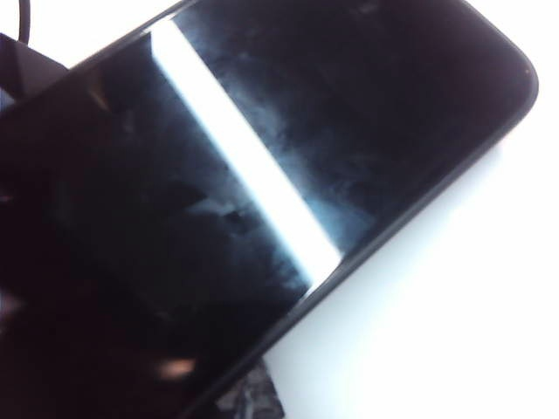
1. From where this photo was taken, how far away is point (454, 264) in millimeters? Tell me briefly.
Maybe 98 mm.
2. i need the depth for point (459, 233)
(in millimeters) Tell me briefly.
Roughly 100 mm from the viewpoint.
3. What's the distance from my viewpoint to point (154, 361) in millimeters? Tell me briefly.
About 92 mm.
4. Report the depth value at point (286, 341). (in millimeters) Tell me briefly.
108 mm from the camera.
5. Report the depth value at point (377, 129). (in millimeters) Tell me briefly.
108 mm from the camera.
6. What's the distance from my viewpoint to point (535, 238) in millimeters? Tell me briefly.
Roughly 93 mm from the viewpoint.
7. Please determine how far apart point (454, 264) and point (377, 129) are. (in millimeters) Tell me briefly.
Roughly 40 mm in a straight line.
